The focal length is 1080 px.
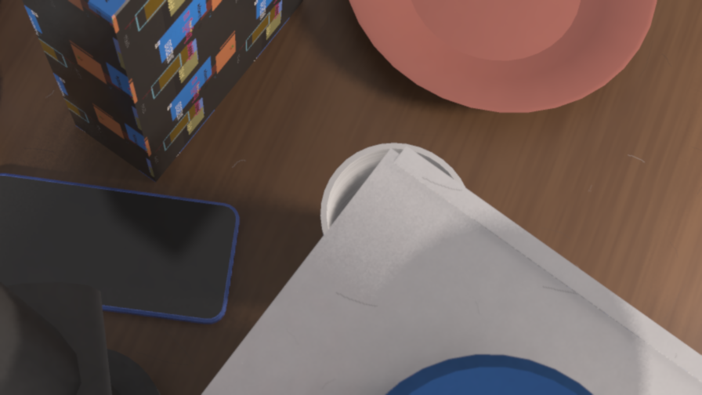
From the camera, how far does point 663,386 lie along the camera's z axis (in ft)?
1.07

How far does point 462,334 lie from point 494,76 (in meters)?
0.38

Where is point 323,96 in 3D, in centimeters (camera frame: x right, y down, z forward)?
(-1.7, -6.4, 67.9)

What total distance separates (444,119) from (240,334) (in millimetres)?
185

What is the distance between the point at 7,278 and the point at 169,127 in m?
0.13

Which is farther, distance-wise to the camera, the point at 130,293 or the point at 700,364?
the point at 130,293

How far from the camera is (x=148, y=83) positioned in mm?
532

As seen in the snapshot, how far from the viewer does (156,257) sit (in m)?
0.63

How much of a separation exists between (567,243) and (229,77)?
22.9 centimetres

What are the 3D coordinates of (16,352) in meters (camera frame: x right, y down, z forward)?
(-0.098, 0.045, 0.319)

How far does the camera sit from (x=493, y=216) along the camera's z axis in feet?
1.10

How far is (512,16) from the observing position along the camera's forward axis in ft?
2.31

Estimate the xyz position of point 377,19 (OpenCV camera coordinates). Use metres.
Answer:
(0.016, -0.111, 0.677)

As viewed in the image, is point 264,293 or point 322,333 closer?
point 322,333

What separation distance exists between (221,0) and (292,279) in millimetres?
263

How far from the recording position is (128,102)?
1.765ft

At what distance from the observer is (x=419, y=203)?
1.104 ft

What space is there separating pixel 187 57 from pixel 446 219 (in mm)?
265

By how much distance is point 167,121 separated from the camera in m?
0.60

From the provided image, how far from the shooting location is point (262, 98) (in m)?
0.68
